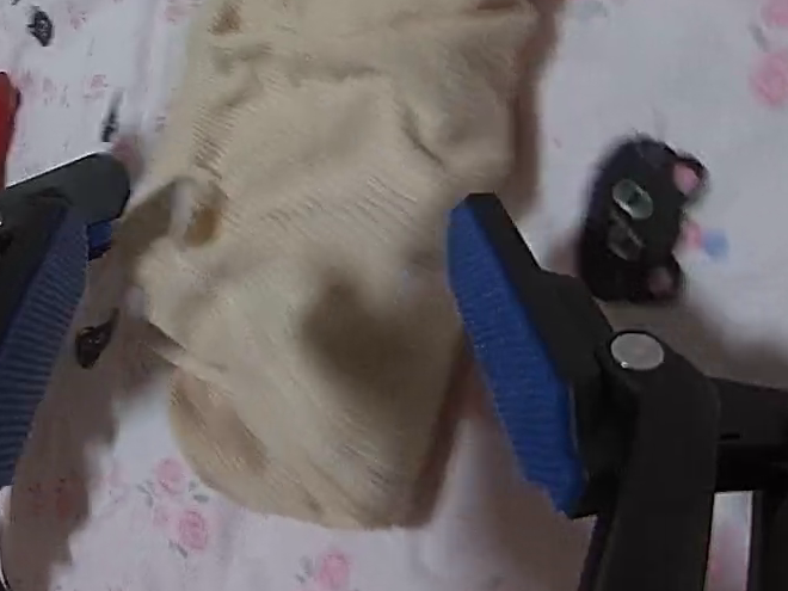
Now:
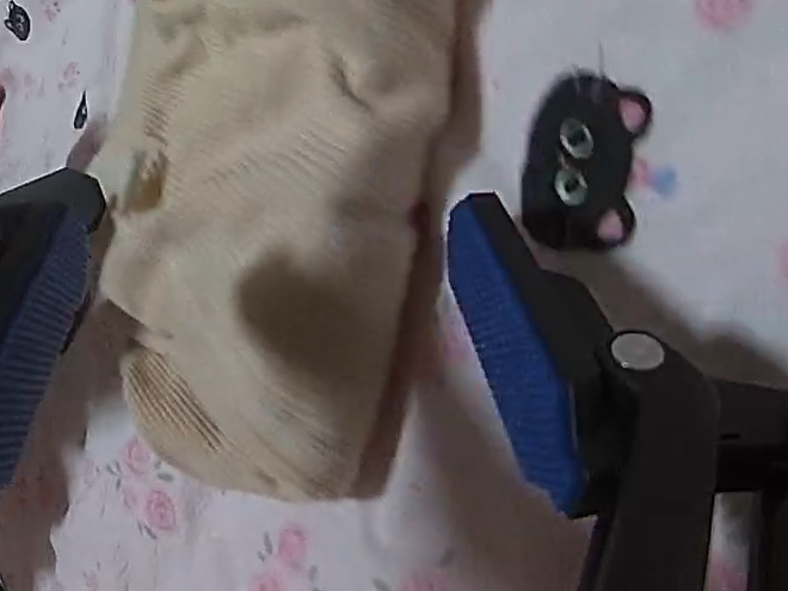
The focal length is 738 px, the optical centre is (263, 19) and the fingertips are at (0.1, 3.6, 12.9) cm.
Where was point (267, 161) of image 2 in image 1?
[332, 205]
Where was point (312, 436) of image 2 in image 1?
[371, 471]
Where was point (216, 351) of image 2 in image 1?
[275, 386]
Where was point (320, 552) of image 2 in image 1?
[364, 576]
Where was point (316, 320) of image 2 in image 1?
[384, 364]
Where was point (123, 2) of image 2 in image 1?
[159, 20]
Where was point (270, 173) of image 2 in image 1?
[336, 218]
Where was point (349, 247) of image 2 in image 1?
[417, 295]
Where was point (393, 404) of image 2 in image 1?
[443, 439]
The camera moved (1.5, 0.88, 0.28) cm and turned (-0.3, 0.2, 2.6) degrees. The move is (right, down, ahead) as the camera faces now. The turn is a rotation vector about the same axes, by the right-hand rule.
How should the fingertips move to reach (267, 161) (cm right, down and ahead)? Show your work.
Match in image 1: (332, 205)
Lens distortion: small
Without the rotation = (332, 205) rotated by (0.3, -0.2, -2.6) degrees = (338, 198)
Disparity in x = 338 - 267 = 71 px
Pixels from centre = 338 - 263 = 75 px
Depth = (focal length · move right - pixels from centre · move ahead) / disparity = (738 · 1.5 - 75 · 0.28) / 71 = (1107 - 21) / 71 = 1086 / 71 = 15.3 cm
Right of the camera = (x - centre x) · depth / focal length = (267 - 263) · 15.3 / 738 = 0.1 cm
Down from the camera = (y - centre y) · depth / focal length = (161 - 19) · 15.3 / 738 = 2.9 cm
From the fingertips = (right, down, depth) - fingertips = (0.1, 2.9, 15.3) - (0.1, 3.6, 12.9) = (0.0, -0.7, 2.4) cm
If I closed now, would that point be between the fingertips? no
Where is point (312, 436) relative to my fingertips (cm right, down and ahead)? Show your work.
Match in image 1: (371, 471)
Lens distortion: too large to triangulate
Depth ≈ 12.2 cm
Right of the camera ≈ 0.9 cm
Down from the camera ≈ 7.8 cm
From the fingertips = (right, down, depth) - fingertips = (0.9, 7.8, 12.2) - (0.1, 3.6, 12.9) = (0.8, 4.2, -0.7) cm
If I closed now, would that point be between the fingertips? no
